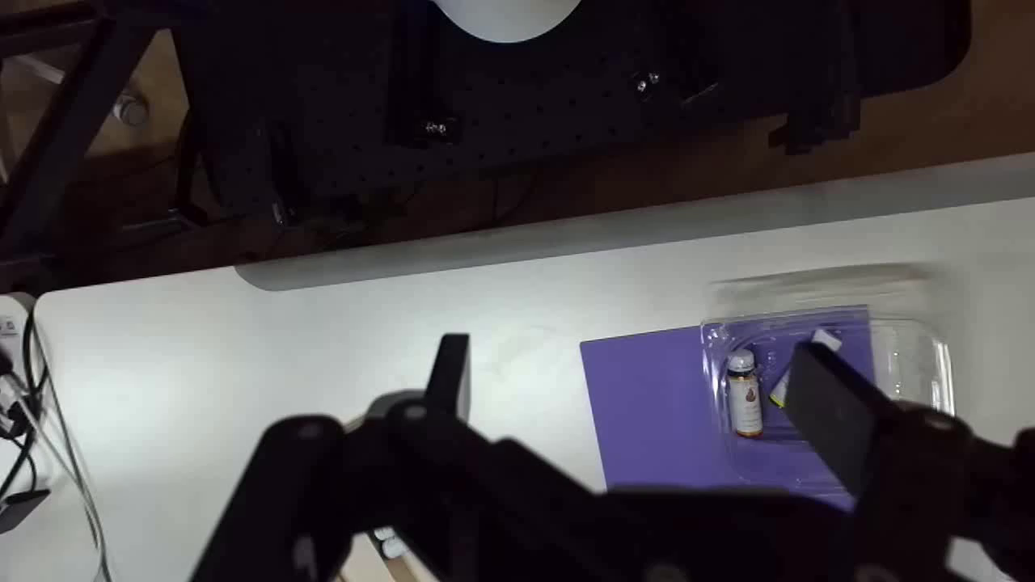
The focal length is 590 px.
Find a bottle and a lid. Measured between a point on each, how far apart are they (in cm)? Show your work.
Bottle: at (745, 397), depth ~ 56.2 cm
Lid: at (741, 358), depth ~ 55.6 cm
Gap across the image ~ 3.8 cm
Depth gap = 56.2 - 55.6 = 0.6 cm
Distance = sqrt(gap across the image**2 + depth gap**2) = sqrt(3.8**2 + 0.6**2) = 3.8 cm
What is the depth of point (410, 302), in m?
0.624
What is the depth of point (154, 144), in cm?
154.9
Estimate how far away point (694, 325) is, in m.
0.568
